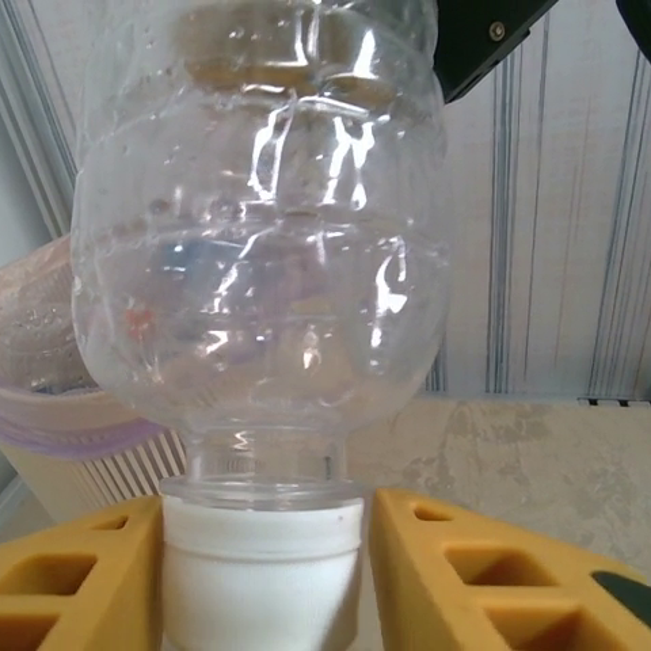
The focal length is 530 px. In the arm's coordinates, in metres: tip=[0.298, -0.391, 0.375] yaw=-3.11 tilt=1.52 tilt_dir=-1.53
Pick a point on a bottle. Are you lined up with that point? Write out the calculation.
Bottle: at (259, 251)
Going straight down, the gripper lands at: (266, 514)
Gap right in the picture ≈ 0.008 m
Gap up in the picture ≈ 0.010 m
Picture right, in the arm's axes = (cos(yaw), sin(yaw)) = (cos(-3.11), sin(-3.11)) = (-1.000, -0.032)
Picture up, in the arm's axes = (-sin(yaw), cos(yaw)) = (0.032, -1.000)
Move = gap right * picture right + gap up * picture up = 0.008 * (-1.000, -0.032) + 0.010 * (0.032, -1.000) = (-0.008, -0.010) m
Target = tip + move = (0.298, -0.391) + (-0.008, -0.010) = (0.290, -0.401) m
Length of the move = sqrt((-0.008)^2 + (-0.010)^2) = 0.013 m
Lined up (within 0.02 m)? 0.013 < 0.02, so yes
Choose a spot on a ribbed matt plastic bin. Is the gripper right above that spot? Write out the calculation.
Ribbed matt plastic bin: at (0, 342)
Going straight down, the gripper lands at: (266, 514)
Gap right in the picture ≈ -0.226 m
Gap up in the picture ≈ 0.280 m
Picture right, in the arm's axes = (cos(yaw), sin(yaw)) = (cos(-3.11), sin(-3.11)) = (-1.000, -0.032)
Picture up, in the arm's axes = (-sin(yaw), cos(yaw)) = (0.032, -1.000)
Move = gap right * picture right + gap up * picture up = -0.226 * (-1.000, -0.032) + 0.280 * (0.032, -1.000) = (0.235, -0.273) m
Target = tip + move = (0.298, -0.391) + (0.235, -0.273) = (0.533, -0.664) m
Length of the move = sqrt(0.235^2 + (-0.273)^2) = 0.360 m
Lined up (within 0.02 m)? 0.360 >= 0.02, so no
